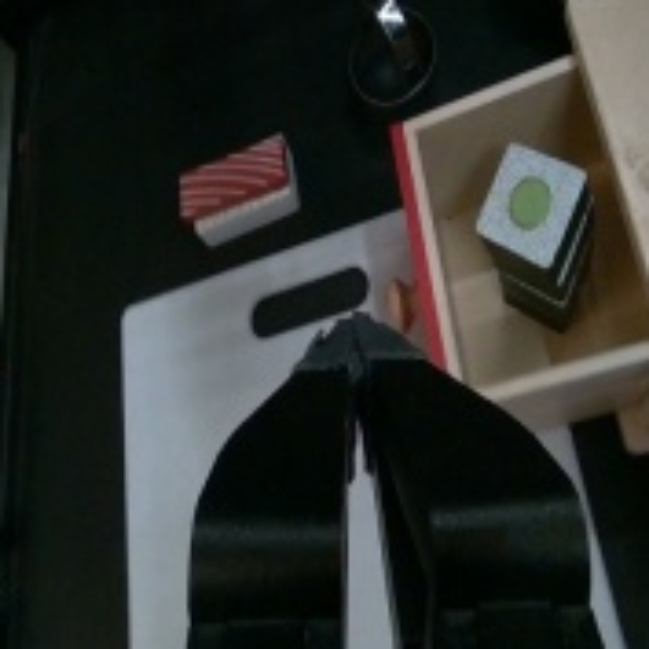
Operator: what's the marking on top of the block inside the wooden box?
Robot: It has a green oval on a speckled pale background.
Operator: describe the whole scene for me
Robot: A black two-fingered gripper is over a white board with a slot-shaped handle hole, on a dark surface. To the right is an open wooden box with a red edge, holding toy sushi-like pieces. A red and white striped block sits on the dark surface at upper left, and a round metallic object is near the top.
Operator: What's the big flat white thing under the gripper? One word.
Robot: Board
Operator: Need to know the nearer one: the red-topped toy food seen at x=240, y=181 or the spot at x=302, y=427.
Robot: The spot at x=302, y=427
